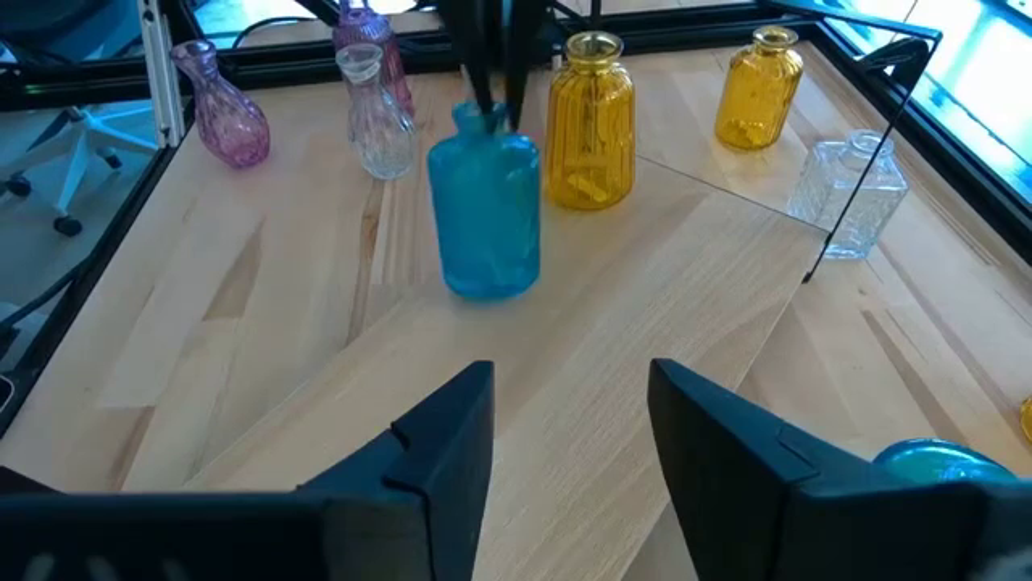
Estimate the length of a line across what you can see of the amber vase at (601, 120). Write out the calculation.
Actual size ≈ 5.5 cm
Opposite edges: (549, 120), (632, 120)
Size in the image = 632 - 549 = 83 px
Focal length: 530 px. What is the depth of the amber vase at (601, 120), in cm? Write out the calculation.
Distance from the camera = focal length · actual size / size in the image = 530 · 5.5 / 83 = 35.1 cm
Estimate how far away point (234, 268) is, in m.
0.43
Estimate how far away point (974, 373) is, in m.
0.33
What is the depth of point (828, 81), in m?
0.57
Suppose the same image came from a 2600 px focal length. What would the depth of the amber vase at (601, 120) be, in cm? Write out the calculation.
Distance from the camera = focal length · actual size / size in the image = 2600 · 5.5 / 83 = 172.3 cm
